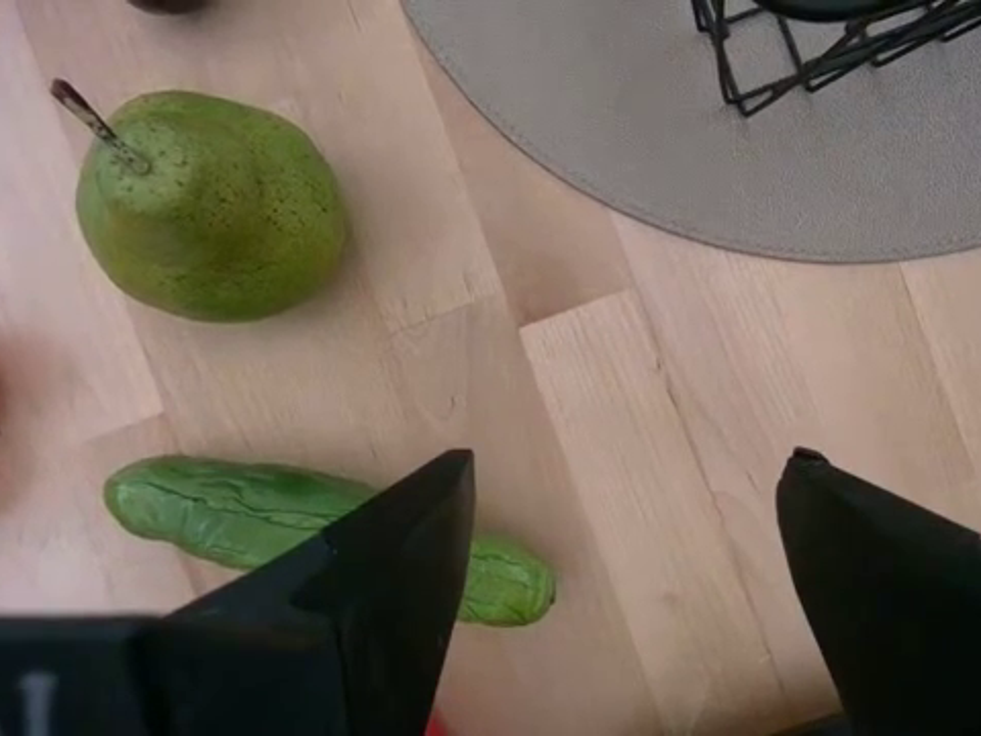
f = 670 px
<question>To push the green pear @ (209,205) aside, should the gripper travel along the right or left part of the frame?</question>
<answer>left</answer>
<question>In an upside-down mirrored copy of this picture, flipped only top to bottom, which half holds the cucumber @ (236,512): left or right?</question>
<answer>left</answer>
